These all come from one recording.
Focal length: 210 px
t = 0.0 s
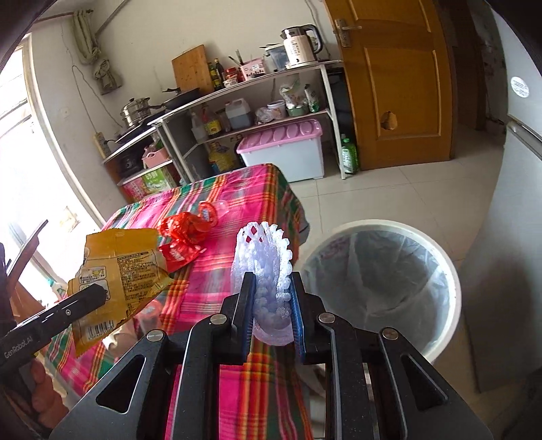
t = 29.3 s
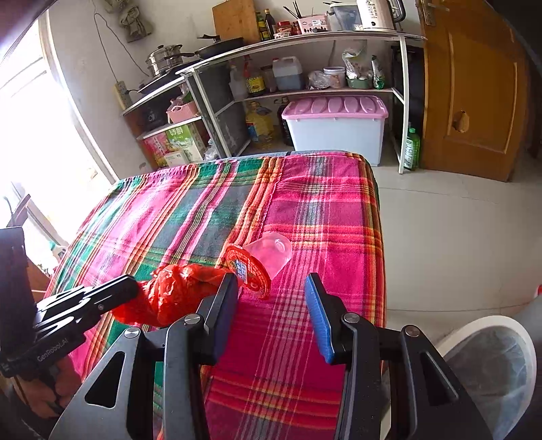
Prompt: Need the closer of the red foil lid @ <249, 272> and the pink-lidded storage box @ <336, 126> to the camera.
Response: The red foil lid is closer.

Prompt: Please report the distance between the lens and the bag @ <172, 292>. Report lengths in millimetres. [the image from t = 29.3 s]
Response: That's 124 millimeters.

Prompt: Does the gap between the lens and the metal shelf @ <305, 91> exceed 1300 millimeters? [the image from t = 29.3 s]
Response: Nope.

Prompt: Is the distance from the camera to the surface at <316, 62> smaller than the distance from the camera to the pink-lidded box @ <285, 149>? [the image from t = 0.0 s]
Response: Yep.

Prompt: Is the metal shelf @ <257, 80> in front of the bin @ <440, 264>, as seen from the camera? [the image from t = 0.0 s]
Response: Nope.

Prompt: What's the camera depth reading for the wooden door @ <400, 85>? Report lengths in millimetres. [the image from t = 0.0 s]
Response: Approximately 815 millimeters.

